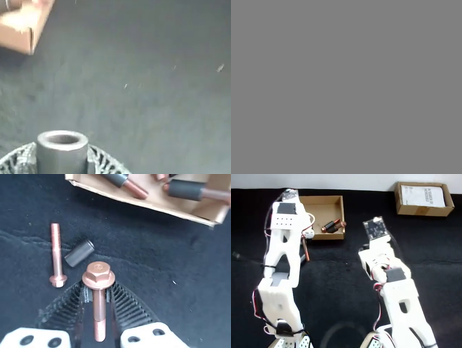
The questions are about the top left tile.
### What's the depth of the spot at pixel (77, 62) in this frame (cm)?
Estimated at 26.3 cm.

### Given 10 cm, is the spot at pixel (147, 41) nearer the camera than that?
no

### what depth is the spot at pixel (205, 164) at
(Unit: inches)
Approximately 10.0 in.

